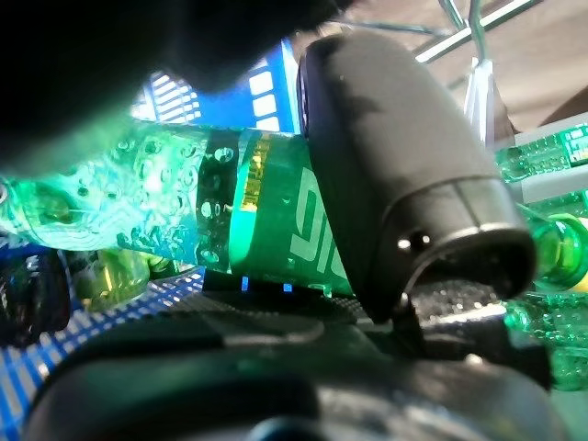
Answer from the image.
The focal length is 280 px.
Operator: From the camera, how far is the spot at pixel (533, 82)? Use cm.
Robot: 84.6 centimeters.
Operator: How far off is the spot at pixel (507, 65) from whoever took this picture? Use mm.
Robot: 860 millimeters.
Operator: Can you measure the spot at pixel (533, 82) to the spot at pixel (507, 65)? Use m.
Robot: 0.090 meters.
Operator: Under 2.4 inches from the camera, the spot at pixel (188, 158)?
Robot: No.
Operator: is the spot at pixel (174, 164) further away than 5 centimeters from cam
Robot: Yes.
